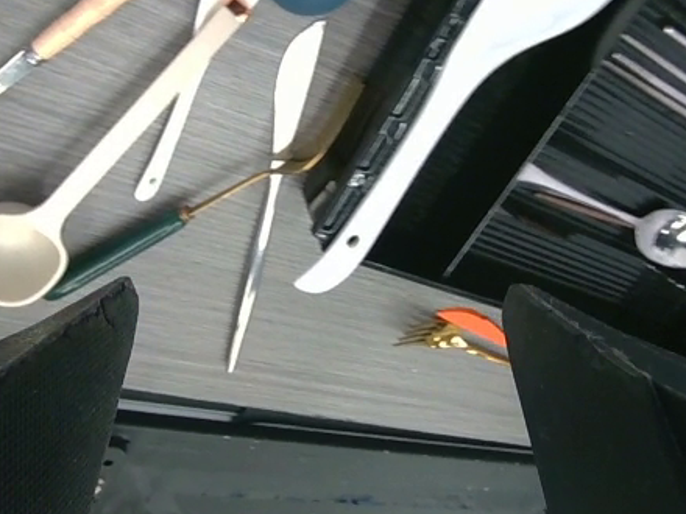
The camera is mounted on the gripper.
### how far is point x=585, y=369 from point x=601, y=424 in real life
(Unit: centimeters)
0.9 centimeters.

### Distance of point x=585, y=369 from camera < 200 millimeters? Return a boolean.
True

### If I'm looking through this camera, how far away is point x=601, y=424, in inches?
3.9 inches.

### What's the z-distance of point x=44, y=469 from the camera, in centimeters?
10.0 centimeters.

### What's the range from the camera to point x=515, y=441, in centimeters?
51.7 centimeters.

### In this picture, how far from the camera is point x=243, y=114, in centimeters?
28.4 centimeters.

